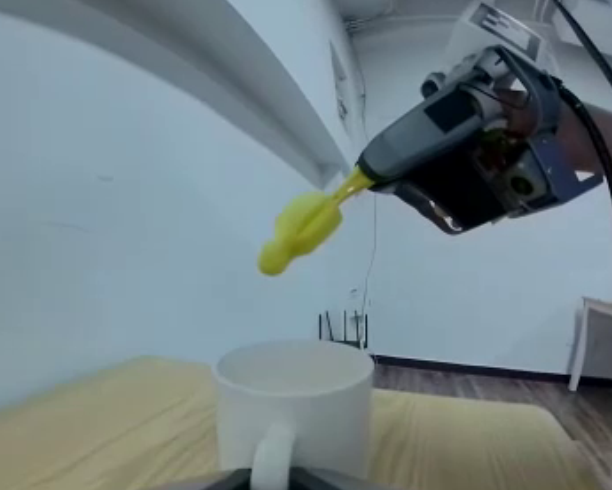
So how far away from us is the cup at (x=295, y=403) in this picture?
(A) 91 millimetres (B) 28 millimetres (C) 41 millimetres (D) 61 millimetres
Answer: (A) 91 millimetres
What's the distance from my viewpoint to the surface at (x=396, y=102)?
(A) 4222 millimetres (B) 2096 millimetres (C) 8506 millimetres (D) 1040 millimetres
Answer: (B) 2096 millimetres
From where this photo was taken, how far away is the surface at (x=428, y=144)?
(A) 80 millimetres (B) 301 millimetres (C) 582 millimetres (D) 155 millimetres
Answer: (D) 155 millimetres
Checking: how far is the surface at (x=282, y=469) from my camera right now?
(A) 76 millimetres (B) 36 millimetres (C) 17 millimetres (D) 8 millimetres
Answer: (A) 76 millimetres
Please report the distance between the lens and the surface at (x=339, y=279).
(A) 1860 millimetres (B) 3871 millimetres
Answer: (A) 1860 millimetres
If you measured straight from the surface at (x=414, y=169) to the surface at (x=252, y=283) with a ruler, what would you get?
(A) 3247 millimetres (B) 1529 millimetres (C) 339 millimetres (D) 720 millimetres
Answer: (D) 720 millimetres
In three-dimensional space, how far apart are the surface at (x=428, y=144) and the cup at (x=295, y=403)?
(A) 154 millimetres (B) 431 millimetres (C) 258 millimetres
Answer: (A) 154 millimetres
